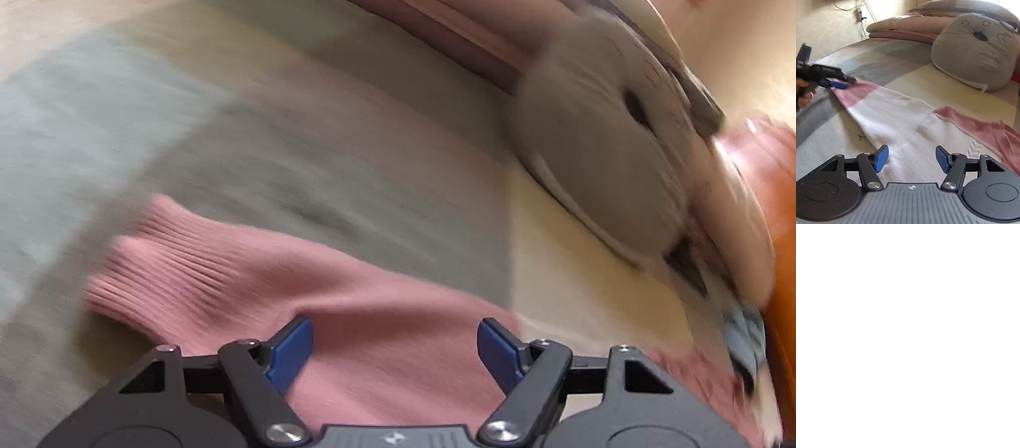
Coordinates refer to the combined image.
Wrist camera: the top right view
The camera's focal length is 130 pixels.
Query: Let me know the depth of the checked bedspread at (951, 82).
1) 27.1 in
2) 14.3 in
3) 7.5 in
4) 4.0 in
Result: 2) 14.3 in
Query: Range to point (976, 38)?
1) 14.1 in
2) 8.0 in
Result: 1) 14.1 in
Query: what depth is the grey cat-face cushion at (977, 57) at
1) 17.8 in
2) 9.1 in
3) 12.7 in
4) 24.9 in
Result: 3) 12.7 in
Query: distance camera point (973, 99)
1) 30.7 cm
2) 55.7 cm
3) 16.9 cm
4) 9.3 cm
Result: 1) 30.7 cm
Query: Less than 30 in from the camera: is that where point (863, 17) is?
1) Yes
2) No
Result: 2) No
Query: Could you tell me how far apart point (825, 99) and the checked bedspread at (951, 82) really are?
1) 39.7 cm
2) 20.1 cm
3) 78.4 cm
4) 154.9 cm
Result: 1) 39.7 cm
